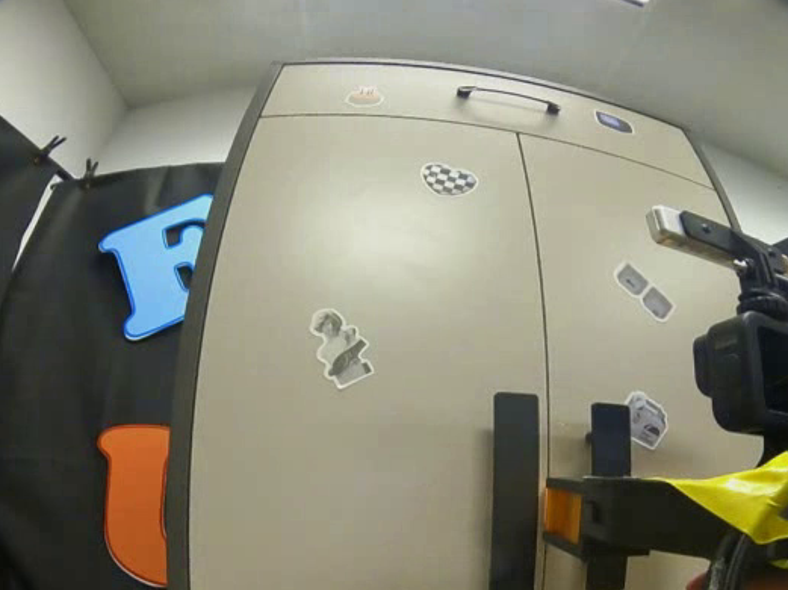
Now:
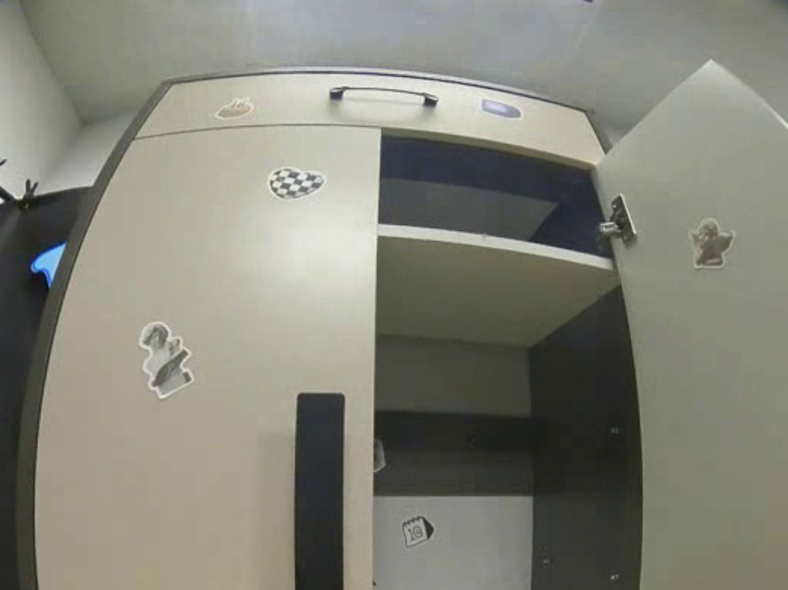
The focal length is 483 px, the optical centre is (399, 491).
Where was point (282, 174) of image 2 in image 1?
[433, 170]
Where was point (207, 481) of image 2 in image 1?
[392, 475]
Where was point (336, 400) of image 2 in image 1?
[530, 399]
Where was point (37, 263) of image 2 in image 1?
[104, 244]
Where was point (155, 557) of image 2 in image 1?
[332, 551]
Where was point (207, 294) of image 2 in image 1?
[379, 285]
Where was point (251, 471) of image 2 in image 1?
[437, 465]
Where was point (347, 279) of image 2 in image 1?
[517, 279]
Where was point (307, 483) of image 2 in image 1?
[506, 479]
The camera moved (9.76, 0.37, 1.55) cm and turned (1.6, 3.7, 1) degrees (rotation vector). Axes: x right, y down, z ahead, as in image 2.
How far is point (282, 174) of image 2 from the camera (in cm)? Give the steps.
Same point in image 1: (433, 170)
Lens distortion: too large to triangulate
Estimated depth ~ 30.9 cm
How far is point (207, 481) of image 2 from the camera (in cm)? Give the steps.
Same point in image 1: (392, 475)
Lens distortion: too large to triangulate
Estimated depth ~ 29.2 cm
